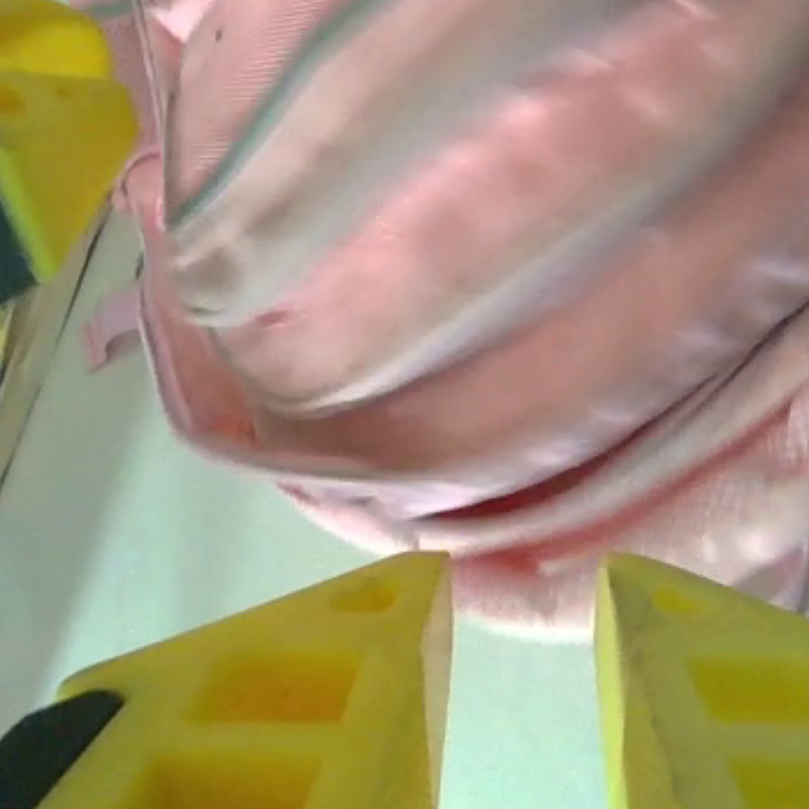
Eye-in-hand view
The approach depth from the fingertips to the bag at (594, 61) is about 138 mm.
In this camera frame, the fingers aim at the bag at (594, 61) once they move up.
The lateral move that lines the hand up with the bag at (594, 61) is 16 mm right.
